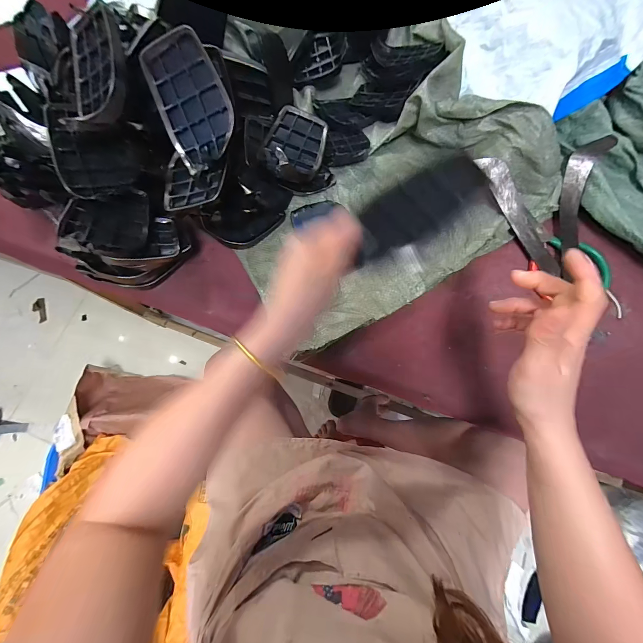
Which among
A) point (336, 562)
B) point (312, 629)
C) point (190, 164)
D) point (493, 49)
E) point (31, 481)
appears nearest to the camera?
point (312, 629)

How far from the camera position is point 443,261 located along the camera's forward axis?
16.77 inches

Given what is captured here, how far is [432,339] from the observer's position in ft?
1.359

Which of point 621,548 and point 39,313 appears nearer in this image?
point 621,548

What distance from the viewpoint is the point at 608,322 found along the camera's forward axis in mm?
418

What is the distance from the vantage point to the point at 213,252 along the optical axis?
18.10 inches

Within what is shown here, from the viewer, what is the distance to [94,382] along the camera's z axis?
987 mm

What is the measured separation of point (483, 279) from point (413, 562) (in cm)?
39.0

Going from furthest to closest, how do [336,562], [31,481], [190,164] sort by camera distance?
1. [31,481]
2. [190,164]
3. [336,562]

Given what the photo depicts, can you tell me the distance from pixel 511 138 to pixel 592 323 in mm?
324

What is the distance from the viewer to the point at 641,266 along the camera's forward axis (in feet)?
1.416

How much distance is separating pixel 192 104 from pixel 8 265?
1307 millimetres

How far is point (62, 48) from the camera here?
1.151 ft

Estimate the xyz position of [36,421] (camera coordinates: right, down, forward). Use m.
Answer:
(-1.033, 0.363, 1.053)

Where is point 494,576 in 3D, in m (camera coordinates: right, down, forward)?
(0.245, 0.360, 0.410)

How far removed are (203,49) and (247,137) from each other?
3.85 inches

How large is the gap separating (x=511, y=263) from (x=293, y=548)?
1.575 ft

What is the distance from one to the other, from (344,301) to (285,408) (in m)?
0.299

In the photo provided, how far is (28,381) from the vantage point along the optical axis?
1.076 m

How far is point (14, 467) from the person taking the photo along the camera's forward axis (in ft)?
3.326

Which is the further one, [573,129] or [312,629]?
[573,129]

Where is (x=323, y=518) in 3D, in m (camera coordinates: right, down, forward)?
(0.002, 0.265, 0.392)

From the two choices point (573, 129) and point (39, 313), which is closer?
point (573, 129)
